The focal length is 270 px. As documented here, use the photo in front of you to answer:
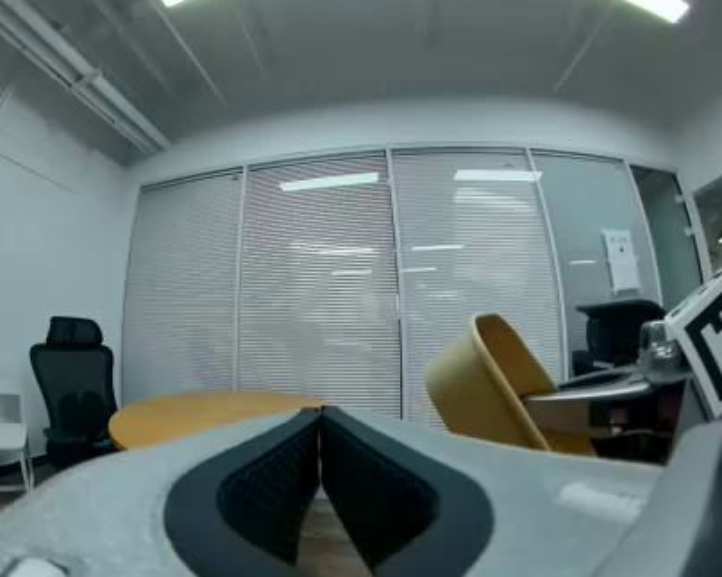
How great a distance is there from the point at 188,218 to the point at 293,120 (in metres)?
1.201

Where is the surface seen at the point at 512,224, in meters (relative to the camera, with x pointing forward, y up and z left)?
(1.790, 0.447, -1.080)

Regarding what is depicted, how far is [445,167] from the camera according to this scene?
1.867 m

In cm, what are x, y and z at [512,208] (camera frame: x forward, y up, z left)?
(180.5, 57.0, -110.1)

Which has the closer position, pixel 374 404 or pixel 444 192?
pixel 374 404

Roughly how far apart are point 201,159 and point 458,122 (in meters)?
2.182

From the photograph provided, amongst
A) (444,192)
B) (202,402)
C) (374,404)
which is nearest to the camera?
(202,402)

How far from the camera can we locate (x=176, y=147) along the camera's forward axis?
1982 millimetres

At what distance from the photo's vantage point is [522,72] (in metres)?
1.980

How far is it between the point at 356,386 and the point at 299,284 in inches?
30.22

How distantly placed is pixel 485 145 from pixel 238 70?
241.2cm

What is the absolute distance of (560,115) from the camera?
1.907 metres

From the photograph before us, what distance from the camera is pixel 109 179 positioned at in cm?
177.2

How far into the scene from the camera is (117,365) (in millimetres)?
1684

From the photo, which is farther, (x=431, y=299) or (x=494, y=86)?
(x=494, y=86)

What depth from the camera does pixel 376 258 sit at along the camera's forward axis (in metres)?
1.787

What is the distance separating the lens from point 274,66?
2053 millimetres

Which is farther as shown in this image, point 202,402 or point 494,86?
point 494,86

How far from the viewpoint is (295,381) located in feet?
5.534

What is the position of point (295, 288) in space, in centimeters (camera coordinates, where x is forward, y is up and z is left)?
(177.3, -0.1, 43.8)

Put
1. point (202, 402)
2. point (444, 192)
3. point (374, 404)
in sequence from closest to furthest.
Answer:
point (202, 402) < point (374, 404) < point (444, 192)

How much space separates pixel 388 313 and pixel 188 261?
5.104 feet

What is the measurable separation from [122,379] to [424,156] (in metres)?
3.053
